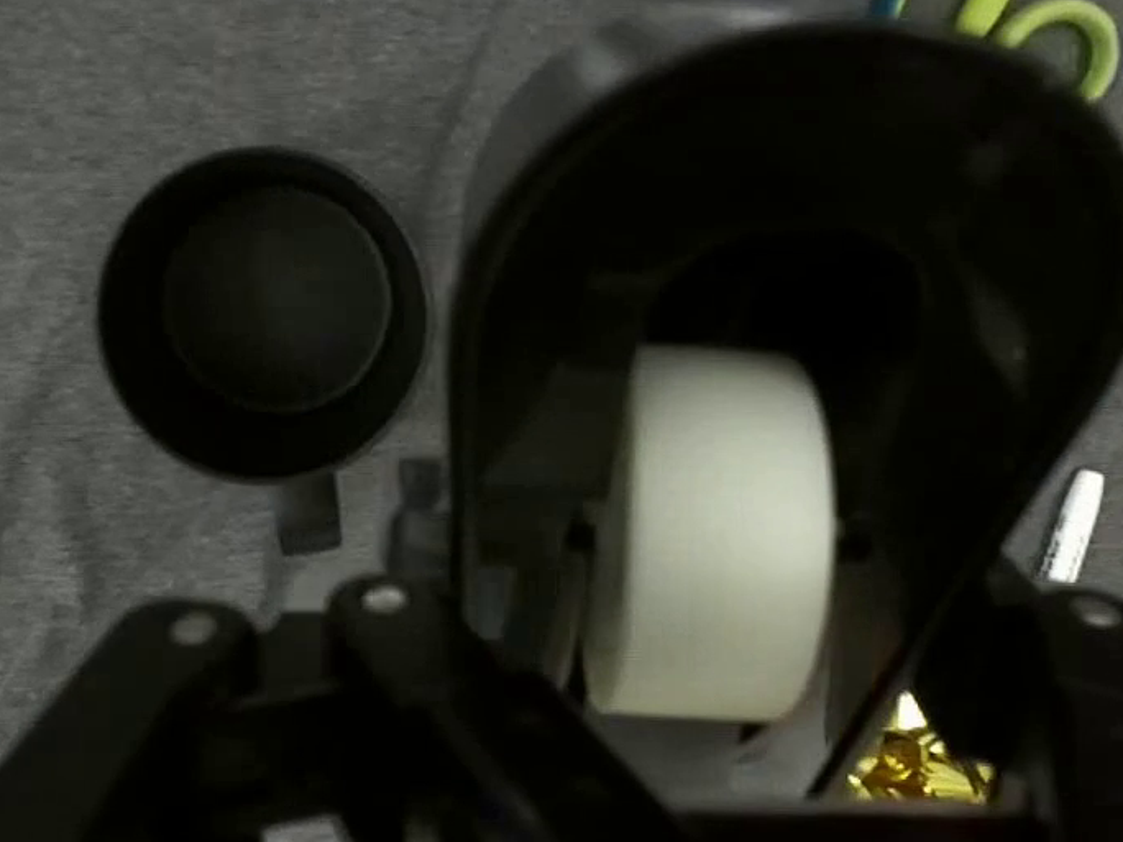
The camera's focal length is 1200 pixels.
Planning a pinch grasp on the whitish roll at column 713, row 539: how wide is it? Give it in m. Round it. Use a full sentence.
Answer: For the whitish roll at column 713, row 539, the width is 0.02 metres.
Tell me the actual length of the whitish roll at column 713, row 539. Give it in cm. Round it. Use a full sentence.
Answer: The object referred to as the whitish roll at column 713, row 539 is roughly 4 centimetres long.
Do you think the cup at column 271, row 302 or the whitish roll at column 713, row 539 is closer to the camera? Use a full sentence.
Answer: Of the cup at column 271, row 302 and the whitish roll at column 713, row 539, the one in front from the camera's view is the whitish roll.
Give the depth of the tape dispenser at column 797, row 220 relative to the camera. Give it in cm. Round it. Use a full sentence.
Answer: The range from the camera to the tape dispenser at column 797, row 220 is 10 centimetres.
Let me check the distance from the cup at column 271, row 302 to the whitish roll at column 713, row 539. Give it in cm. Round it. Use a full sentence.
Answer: Between the cup at column 271, row 302 and the whitish roll at column 713, row 539, the distance is 28 centimetres.
